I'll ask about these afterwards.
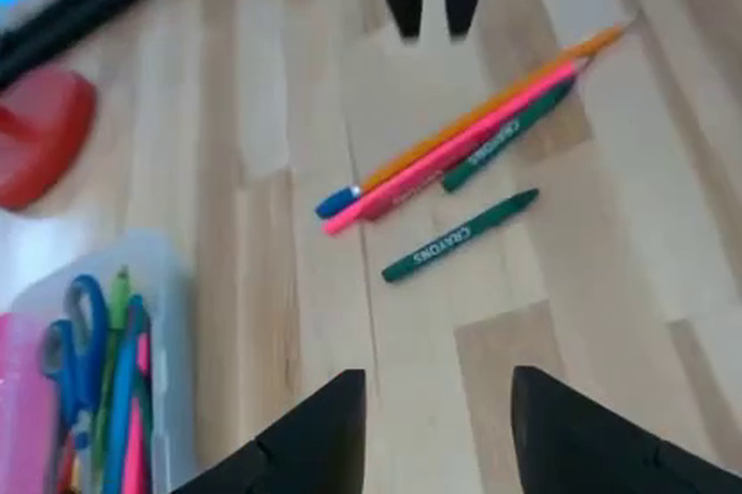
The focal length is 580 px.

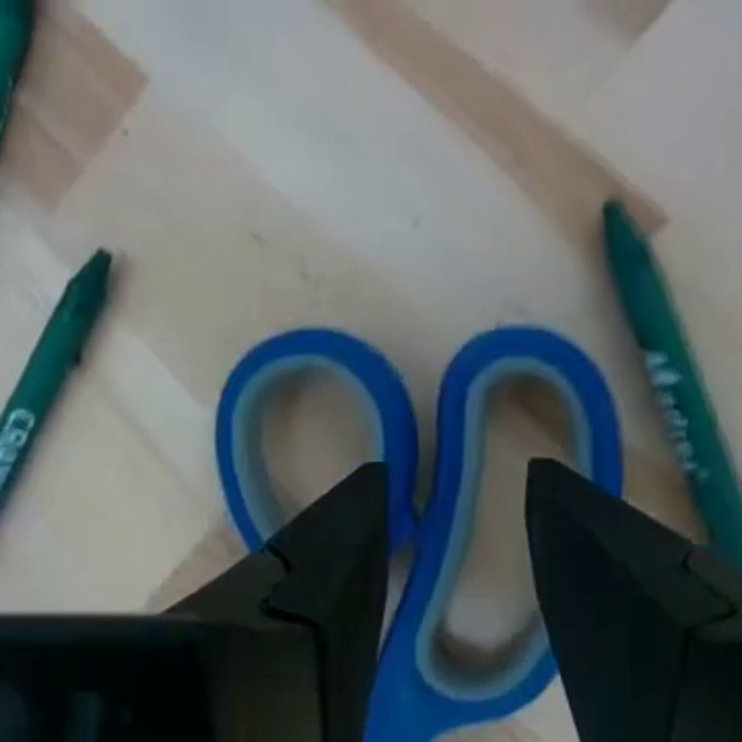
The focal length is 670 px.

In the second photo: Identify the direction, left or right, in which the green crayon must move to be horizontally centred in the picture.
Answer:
Right.
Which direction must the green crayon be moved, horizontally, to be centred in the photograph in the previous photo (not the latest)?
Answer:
Left.
